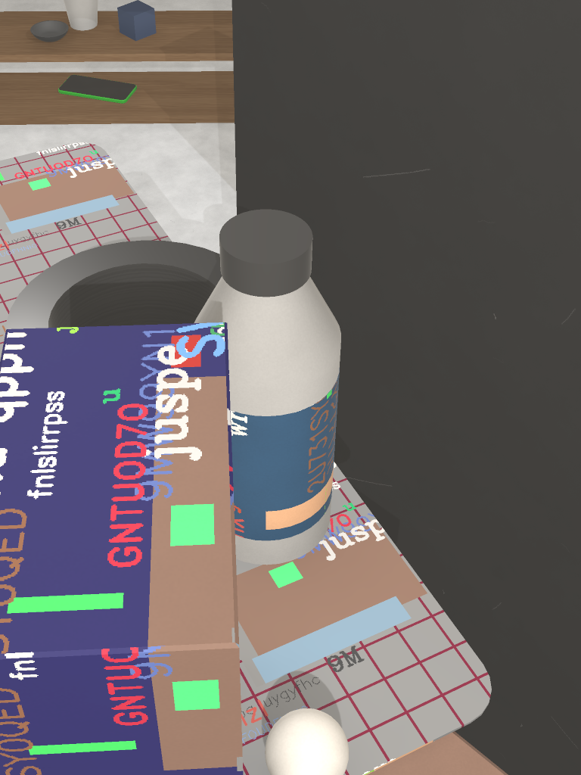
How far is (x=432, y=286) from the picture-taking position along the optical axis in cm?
79.0

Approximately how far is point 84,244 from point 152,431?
0.339 metres

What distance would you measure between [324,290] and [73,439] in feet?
2.097

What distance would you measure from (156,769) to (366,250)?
611mm

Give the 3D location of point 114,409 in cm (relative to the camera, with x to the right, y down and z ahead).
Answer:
(-4.2, 0.5, 26.2)

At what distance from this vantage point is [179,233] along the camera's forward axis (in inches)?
79.51

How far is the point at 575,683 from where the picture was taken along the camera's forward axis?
90.8 centimetres

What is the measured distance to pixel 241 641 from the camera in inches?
15.81

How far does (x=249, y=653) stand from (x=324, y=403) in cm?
9.7

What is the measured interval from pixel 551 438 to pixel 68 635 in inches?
24.00

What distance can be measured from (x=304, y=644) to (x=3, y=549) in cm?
19.1

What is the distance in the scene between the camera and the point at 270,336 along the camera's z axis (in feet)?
1.167

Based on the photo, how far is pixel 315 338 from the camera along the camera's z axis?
0.363m

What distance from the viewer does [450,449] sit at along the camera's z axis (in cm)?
87.0

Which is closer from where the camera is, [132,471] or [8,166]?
[132,471]

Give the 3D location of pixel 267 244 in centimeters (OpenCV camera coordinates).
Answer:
(-0.7, -4.6, 34.8)

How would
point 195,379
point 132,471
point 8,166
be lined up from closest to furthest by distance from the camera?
point 132,471 → point 195,379 → point 8,166

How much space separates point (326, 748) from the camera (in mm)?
344

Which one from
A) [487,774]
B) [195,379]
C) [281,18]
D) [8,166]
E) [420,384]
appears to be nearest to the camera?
[195,379]

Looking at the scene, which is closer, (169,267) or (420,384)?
(169,267)

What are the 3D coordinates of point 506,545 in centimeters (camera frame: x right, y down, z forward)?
(17.4, 12.7, 88.1)

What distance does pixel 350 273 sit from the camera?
0.849 m
